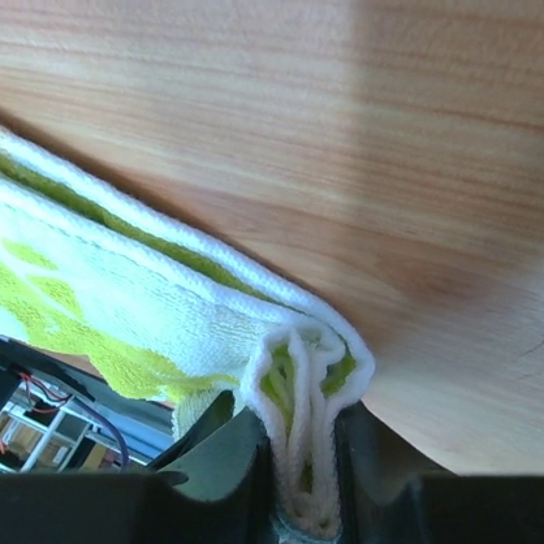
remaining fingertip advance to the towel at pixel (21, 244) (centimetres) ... 1.3
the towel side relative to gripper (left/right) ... left
